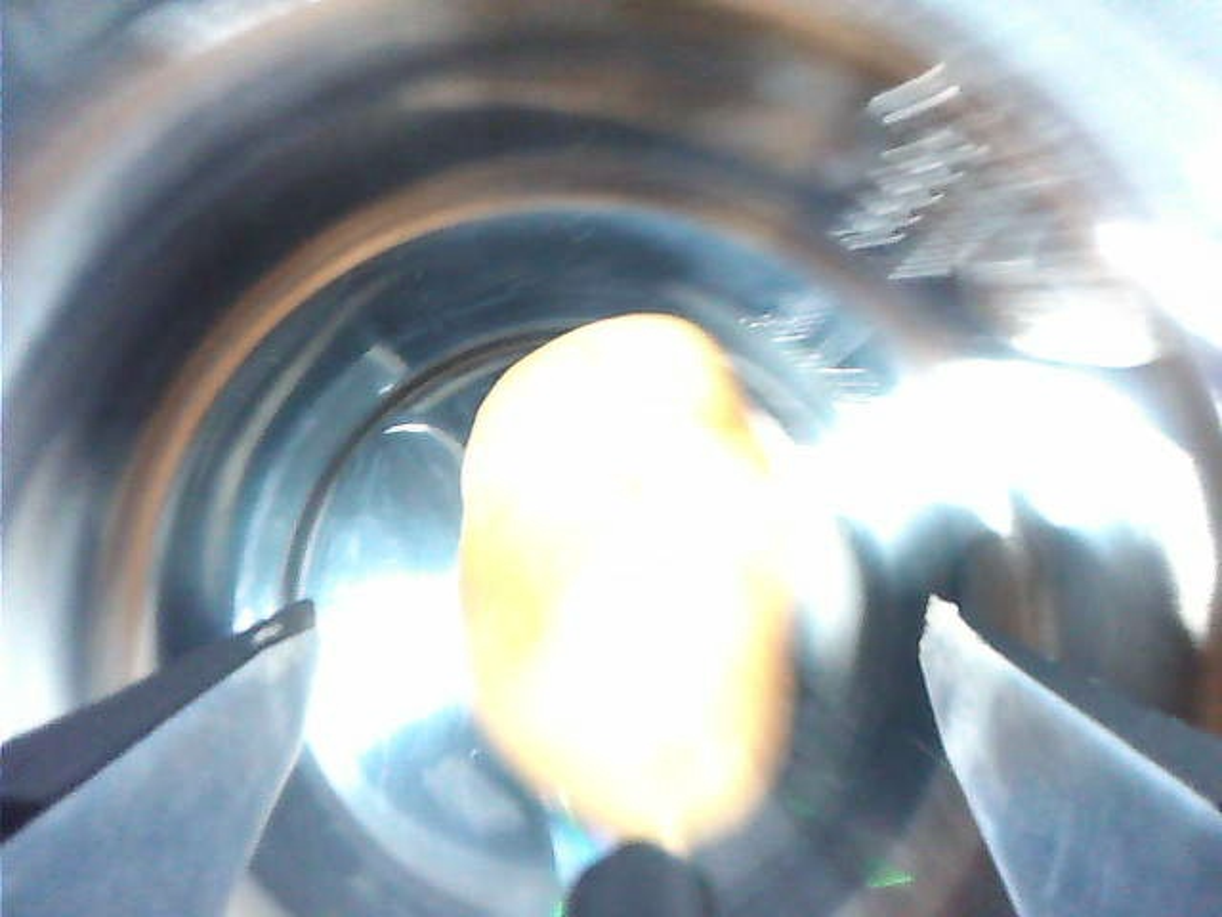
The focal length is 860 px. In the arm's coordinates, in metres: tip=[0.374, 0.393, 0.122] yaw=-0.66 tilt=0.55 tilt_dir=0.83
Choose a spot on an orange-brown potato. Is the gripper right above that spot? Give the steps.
Orange-brown potato: at (623, 574)
Where the gripper would land: (624, 622)
Offset right in the image: about -0.001 m
Offset up in the image: about 0.007 m
Image right, in the arm's axes = (cos(yaw), sin(yaw)) = (cos(-0.66), sin(-0.66)) = (0.790, -0.613)
Image up, in the arm's axes = (-sin(yaw), cos(yaw)) = (0.613, 0.790)
Move = offset right * image right + offset up * image up = -0.001 * (0.790, -0.613) + 0.007 * (0.613, 0.790) = (0.004, 0.006) m
New position = tip + move = (0.374, 0.393) + (0.004, 0.006) = (0.378, 0.399) m
Length of the move = sqrt(0.004^2 + 0.006^2) = 0.007 m
Lined up (within 0.02 m)? 0.007 < 0.02, so yes
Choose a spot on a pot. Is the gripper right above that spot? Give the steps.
Pot: at (210, 383)
Where the gripper would land: (624, 622)
Offset right in the image: about -0.084 m
Offset up in the image: about 0.048 m
Image right, in the arm's axes = (cos(yaw), sin(yaw)) = (cos(-0.66), sin(-0.66)) = (0.790, -0.613)
Image up, in the arm's axes = (-sin(yaw), cos(yaw)) = (0.613, 0.790)
Move = offset right * image right + offset up * image up = -0.084 * (0.790, -0.613) + 0.048 * (0.613, 0.790) = (-0.037, 0.089) m
New position = tip + move = (0.374, 0.393) + (-0.037, 0.089) = (0.337, 0.482) m
Length of the move = sqrt((-0.037)^2 + 0.089^2) = 0.096 m
Lined up (within 0.02 m)? 0.096 >= 0.02, so no
